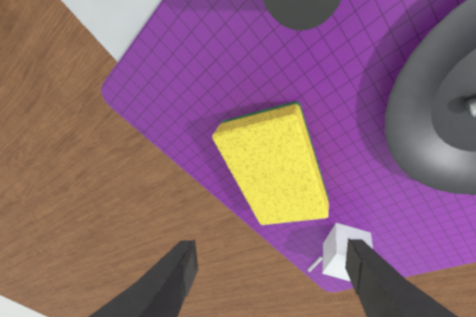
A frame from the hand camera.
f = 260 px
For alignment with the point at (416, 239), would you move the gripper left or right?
right
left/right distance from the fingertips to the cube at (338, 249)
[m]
0.068m right
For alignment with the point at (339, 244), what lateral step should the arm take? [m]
0.072m right
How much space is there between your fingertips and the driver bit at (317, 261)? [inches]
9.5in
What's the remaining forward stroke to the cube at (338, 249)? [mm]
127mm
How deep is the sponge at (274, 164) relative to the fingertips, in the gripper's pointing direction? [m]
0.109m
